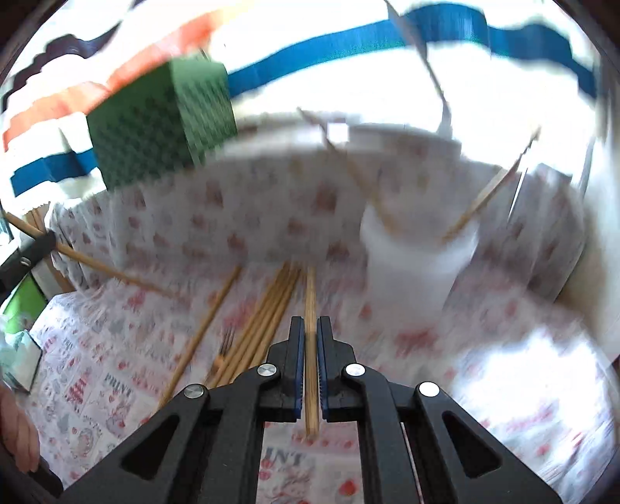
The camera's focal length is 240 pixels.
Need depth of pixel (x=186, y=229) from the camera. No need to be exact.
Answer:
0.30 m.
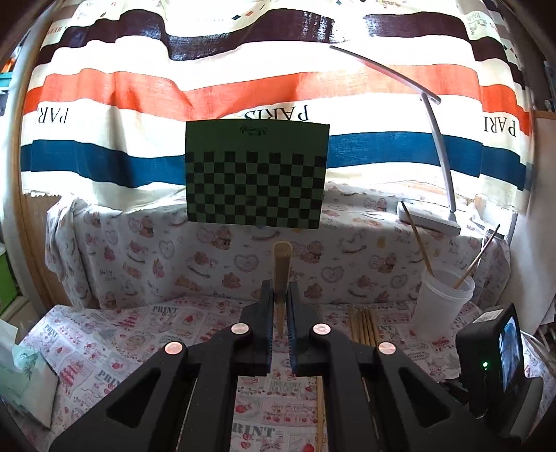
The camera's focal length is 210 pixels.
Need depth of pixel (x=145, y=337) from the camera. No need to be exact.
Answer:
0.24 m.
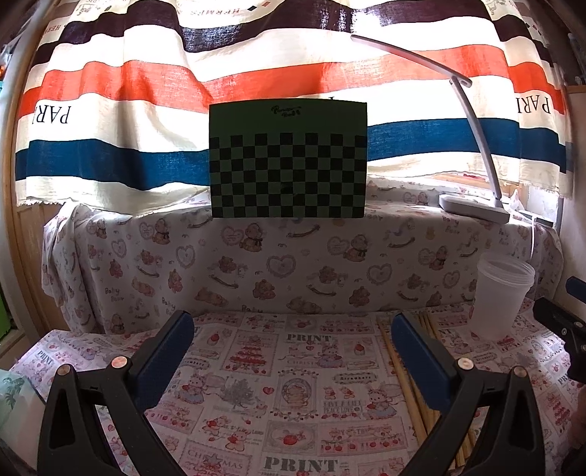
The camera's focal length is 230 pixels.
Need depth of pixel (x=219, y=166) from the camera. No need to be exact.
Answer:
0.24 m.
